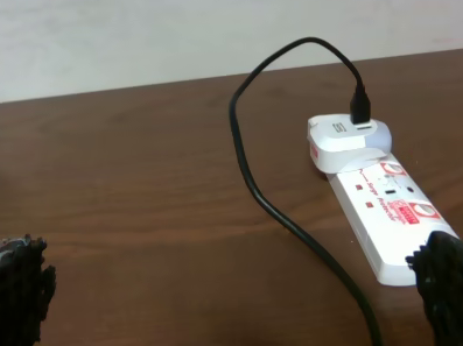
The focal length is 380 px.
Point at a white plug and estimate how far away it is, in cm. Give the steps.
Location: (349, 146)
Opposite edges: (309, 143), (391, 143)
Apparent span = 391 - 309 = 82 px
Physical span: about 7.2 cm
Distance = focal length * physical span / apparent span = 380 * 7.2 / 82 = 33.4 cm
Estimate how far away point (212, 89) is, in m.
0.585
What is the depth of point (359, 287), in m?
0.268
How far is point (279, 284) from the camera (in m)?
0.277
